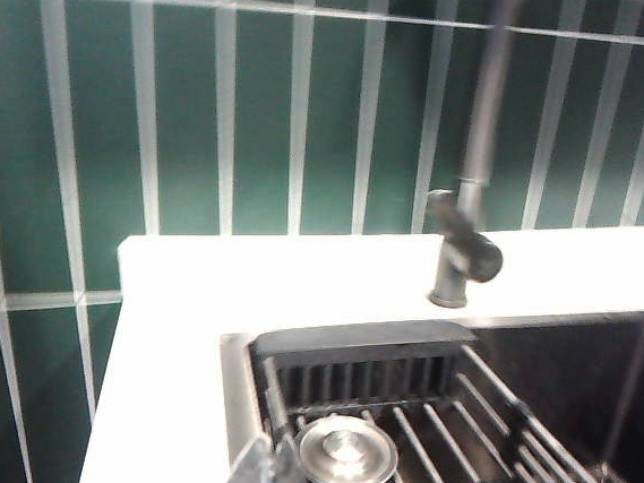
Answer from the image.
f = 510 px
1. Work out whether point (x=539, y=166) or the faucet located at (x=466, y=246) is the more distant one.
point (x=539, y=166)
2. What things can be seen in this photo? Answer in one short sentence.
A faucet, a sink, a rack, a round metal object, a countertop and a tiled wall are in view.
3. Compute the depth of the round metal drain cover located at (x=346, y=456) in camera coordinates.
0.407 m
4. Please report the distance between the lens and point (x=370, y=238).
0.618 m
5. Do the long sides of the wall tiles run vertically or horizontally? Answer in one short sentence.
The long sides of the tiles run vertically.
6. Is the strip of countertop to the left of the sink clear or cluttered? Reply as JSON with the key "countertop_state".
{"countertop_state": "clear"}
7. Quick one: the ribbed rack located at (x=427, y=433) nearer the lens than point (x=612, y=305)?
yes
